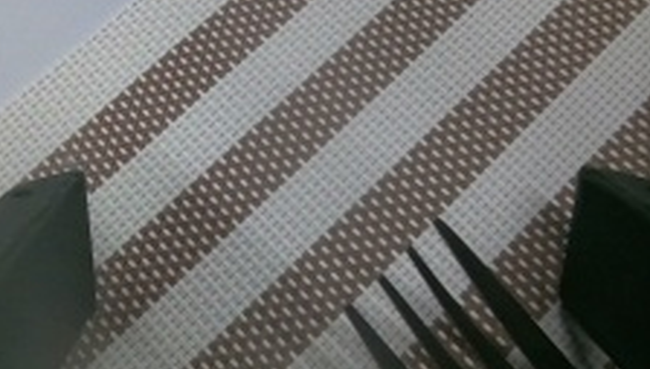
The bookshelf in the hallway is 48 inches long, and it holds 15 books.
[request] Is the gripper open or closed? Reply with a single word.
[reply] Open
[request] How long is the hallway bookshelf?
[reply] The hallway bookshelf is 48 inches long.
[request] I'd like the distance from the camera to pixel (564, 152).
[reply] 4.4 inches.
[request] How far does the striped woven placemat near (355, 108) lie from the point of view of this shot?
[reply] 4.5 inches.
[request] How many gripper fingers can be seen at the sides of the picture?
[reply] There are two gripper fingers visible.
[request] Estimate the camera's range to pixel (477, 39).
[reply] 4.7 inches.
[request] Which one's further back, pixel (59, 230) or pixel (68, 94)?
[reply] Pixel (68, 94).
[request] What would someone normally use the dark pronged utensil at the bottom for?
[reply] Picking up and eating food
